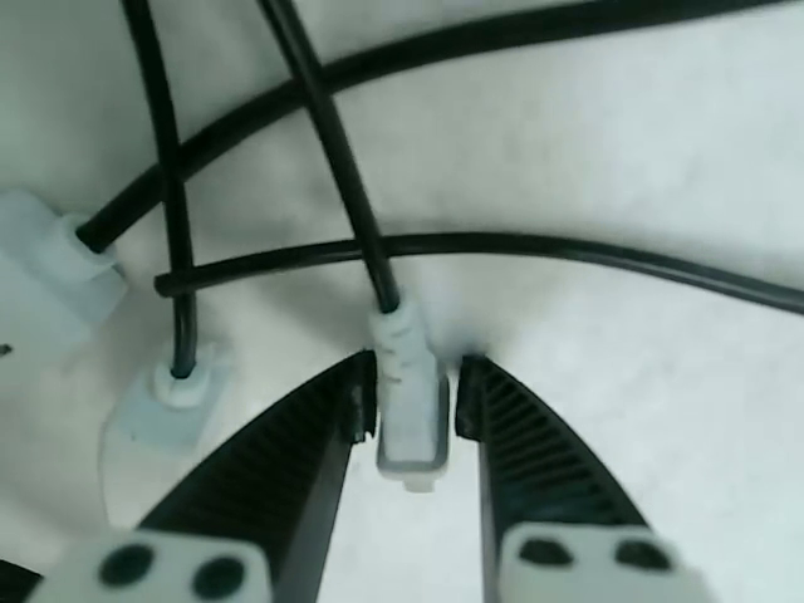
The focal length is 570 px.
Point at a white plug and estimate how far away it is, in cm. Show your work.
Location: (411, 382)
Edges: (377, 396), (447, 392)
Size in the image = sqrt((447 - 377)**2 + (396 - 392)**2) = 70 px
Physical size ~ 1.5 cm
Distance from the camera = focal length * physical size / size in the image = 570 * 1.5 / 70 = 12.2 cm
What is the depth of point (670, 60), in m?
0.07
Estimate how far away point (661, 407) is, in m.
0.12
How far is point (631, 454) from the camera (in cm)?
13.1
